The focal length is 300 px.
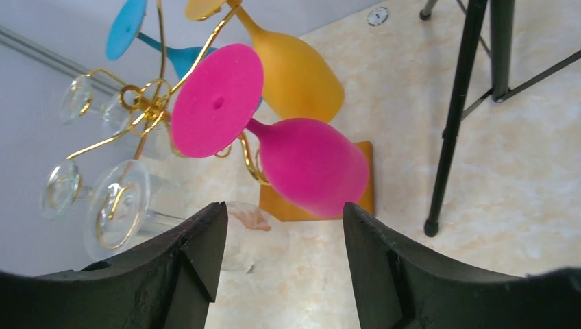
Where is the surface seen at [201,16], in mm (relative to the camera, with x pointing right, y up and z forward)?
(-71, 119, 234)

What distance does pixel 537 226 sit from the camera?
34.1cm

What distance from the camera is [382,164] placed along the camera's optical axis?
1.529 feet

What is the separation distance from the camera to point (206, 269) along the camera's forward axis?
4.39 inches

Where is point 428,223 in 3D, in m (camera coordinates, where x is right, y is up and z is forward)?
(0.180, -0.075, 0.385)

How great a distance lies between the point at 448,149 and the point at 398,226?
16.1 centimetres

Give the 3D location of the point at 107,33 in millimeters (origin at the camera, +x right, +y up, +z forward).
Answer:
(-430, 313, 689)

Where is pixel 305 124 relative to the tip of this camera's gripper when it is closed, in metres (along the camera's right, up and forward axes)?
(0.016, 0.054, 0.090)

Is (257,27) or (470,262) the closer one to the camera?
(257,27)

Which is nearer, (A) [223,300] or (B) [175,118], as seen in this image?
(B) [175,118]

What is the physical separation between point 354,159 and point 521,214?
244 millimetres

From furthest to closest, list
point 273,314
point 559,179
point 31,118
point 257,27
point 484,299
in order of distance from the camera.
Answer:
point 31,118 → point 273,314 → point 559,179 → point 257,27 → point 484,299

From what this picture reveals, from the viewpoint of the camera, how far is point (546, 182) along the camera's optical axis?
34.8cm

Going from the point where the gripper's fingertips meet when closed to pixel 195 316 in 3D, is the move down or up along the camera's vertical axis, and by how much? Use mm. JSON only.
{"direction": "down", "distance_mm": 30}

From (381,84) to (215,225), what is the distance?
461 millimetres

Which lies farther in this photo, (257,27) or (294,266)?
(294,266)

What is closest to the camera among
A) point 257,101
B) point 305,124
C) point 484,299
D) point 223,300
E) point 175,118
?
point 484,299

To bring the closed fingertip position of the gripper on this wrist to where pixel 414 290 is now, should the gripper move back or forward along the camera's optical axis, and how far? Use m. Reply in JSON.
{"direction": "back", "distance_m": 0.084}

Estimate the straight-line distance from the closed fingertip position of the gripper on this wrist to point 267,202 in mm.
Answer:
398

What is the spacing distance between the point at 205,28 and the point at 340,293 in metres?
0.611

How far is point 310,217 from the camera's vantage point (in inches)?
19.23

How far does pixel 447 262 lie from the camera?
7.8 cm

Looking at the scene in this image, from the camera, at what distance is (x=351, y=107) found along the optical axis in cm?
52.9

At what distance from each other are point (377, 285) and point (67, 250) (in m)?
0.913

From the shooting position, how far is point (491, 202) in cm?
37.2

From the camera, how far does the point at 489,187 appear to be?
378 mm

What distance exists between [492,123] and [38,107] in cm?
98.1
